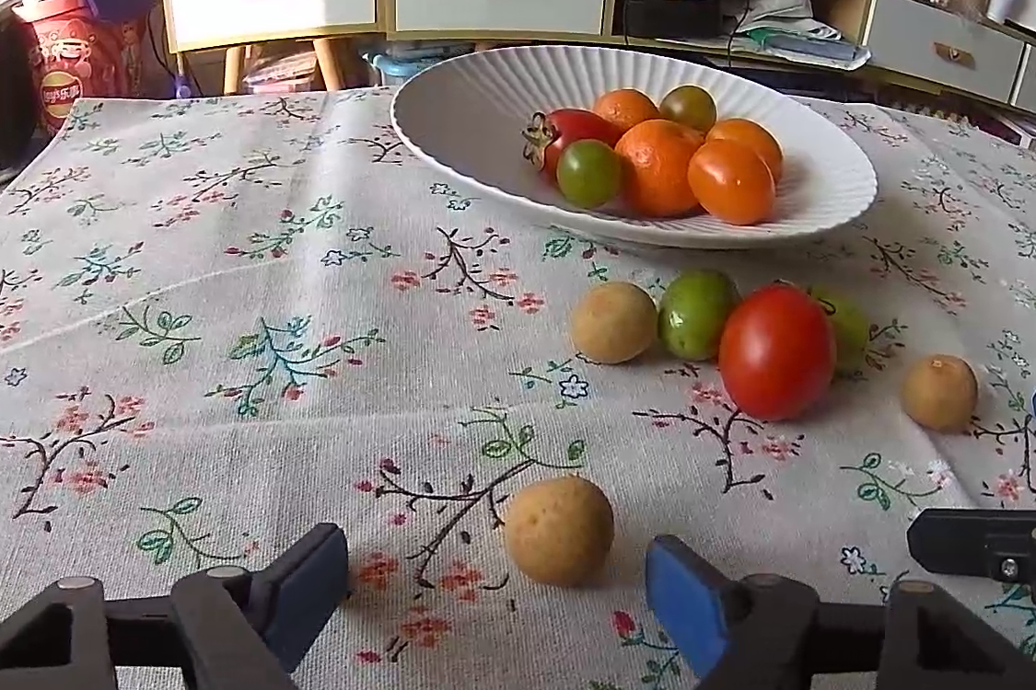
Could you estimate how far the brown fruit is from the camera? No need to be exact.
Approximately 15 cm
Work out how far the floral tabletop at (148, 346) is from the brown fruit at (557, 532). No need to be exact.
Approximately 16 cm
Find the distance between the floral tabletop and the camera. No need to be exact.
Approximately 22 cm
Is the brown fruit small enough across to fit a 6 cm opening?
Yes
